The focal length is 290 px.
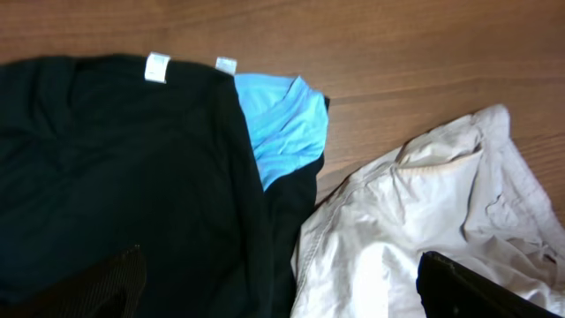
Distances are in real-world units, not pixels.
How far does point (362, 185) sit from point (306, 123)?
0.109 m

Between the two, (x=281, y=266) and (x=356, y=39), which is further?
(x=356, y=39)

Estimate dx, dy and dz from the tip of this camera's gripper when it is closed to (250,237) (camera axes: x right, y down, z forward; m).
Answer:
(-0.038, 0.055, 0.235)

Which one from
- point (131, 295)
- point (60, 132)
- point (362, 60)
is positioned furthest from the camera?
point (362, 60)

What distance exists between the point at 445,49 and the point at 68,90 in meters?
0.521

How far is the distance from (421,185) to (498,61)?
0.857 ft

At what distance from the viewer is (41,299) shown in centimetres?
6.0

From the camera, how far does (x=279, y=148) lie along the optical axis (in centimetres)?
35.6

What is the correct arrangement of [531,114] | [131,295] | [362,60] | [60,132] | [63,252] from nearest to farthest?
1. [131,295]
2. [63,252]
3. [60,132]
4. [362,60]
5. [531,114]

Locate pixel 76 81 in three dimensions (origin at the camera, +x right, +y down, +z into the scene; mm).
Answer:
(-246, -93, 337)

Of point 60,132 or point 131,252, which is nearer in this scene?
point 131,252

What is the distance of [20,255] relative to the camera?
0.289 m

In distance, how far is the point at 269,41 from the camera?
396mm

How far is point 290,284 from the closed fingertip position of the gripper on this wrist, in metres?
0.281

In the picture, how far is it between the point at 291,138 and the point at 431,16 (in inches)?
11.99

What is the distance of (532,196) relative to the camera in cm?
44.3

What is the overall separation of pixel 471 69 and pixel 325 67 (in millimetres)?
239

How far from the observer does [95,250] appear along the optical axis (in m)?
0.310

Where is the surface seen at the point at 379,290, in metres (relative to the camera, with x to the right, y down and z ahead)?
(0.113, 0.155, 0.340)

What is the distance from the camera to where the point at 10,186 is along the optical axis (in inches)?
11.74

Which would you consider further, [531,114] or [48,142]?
[531,114]

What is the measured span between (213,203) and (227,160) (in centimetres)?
5.4

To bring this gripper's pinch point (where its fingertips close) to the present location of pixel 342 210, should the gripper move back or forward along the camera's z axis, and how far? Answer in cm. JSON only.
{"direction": "forward", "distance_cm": 24.1}

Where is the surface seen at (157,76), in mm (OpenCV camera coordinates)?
(-158, -105, 357)

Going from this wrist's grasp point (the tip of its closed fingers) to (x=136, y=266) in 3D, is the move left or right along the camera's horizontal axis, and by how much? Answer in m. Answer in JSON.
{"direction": "left", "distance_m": 0.046}

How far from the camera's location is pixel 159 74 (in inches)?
14.10

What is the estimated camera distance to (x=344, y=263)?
1.053 feet
